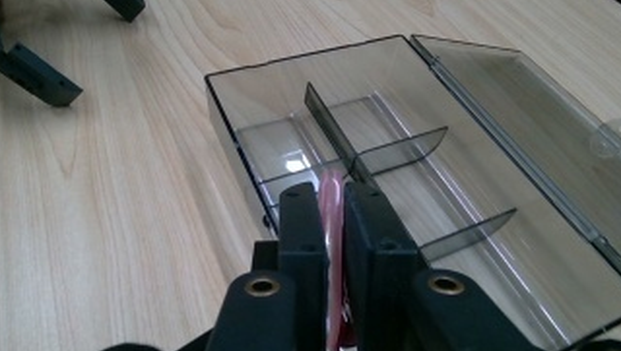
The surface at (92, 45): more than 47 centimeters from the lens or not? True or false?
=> false
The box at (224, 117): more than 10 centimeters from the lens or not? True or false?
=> true
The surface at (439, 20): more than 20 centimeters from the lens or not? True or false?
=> true
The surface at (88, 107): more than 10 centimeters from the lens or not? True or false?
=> true
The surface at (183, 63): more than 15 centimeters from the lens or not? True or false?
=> true
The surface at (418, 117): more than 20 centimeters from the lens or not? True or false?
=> true
